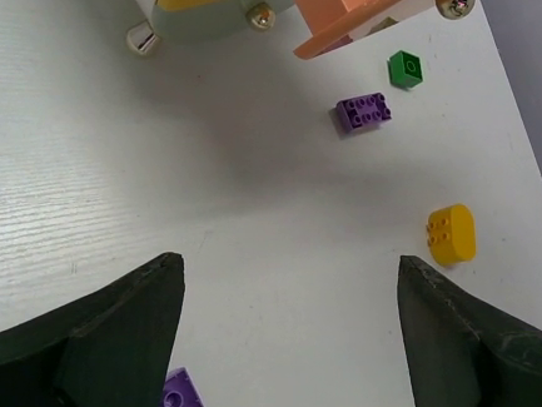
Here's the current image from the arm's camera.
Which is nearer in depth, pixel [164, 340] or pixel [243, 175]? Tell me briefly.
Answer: Between pixel [164, 340] and pixel [243, 175], the one closer to the camera is pixel [164, 340].
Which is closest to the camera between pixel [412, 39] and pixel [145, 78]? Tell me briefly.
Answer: Between pixel [145, 78] and pixel [412, 39], the nearer to the camera turns out to be pixel [145, 78].
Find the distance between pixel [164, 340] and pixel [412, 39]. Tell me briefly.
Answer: Pixel [164, 340] and pixel [412, 39] are 0.572 metres apart.
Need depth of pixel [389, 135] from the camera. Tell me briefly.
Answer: The z-distance from the camera to pixel [389, 135] is 0.535 metres.
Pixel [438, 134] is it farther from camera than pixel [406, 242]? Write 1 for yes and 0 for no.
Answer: 1
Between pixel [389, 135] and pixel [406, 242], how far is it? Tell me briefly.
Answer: Pixel [406, 242] and pixel [389, 135] are 0.119 metres apart.
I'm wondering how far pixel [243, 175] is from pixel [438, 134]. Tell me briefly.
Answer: From pixel [438, 134] to pixel [243, 175] it is 0.286 metres.
